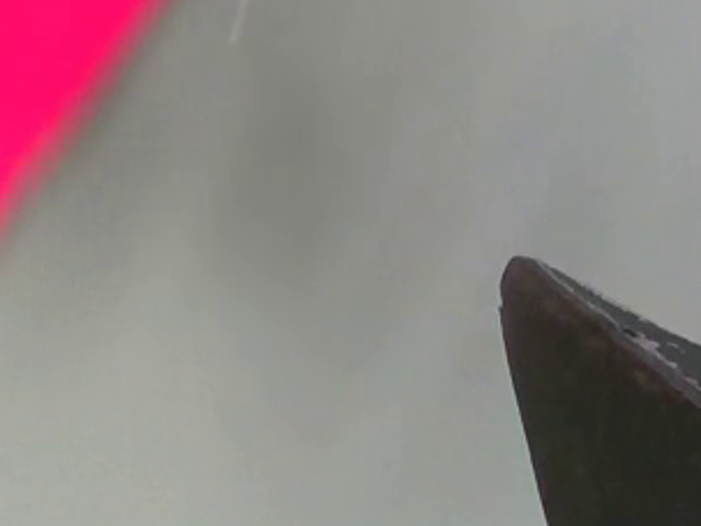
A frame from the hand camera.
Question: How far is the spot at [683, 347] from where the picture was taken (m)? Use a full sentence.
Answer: In this image, the depth of the spot at [683, 347] is roughly 0.111 meters.

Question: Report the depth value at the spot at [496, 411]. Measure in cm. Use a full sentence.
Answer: The spot at [496, 411] appears at a camera distance of 26.0 centimeters.

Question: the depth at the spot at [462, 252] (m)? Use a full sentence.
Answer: From the viewpoint of this photo, the spot at [462, 252] is 0.243 meters away.

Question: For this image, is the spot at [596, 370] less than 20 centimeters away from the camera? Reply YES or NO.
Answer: YES.

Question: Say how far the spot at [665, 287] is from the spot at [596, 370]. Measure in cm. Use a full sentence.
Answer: Going straight from the spot at [665, 287] to the spot at [596, 370] covers 15.1 centimeters.

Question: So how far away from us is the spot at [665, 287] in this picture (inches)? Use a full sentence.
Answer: The z-distance from the camera to the spot at [665, 287] is 10.1 inches.

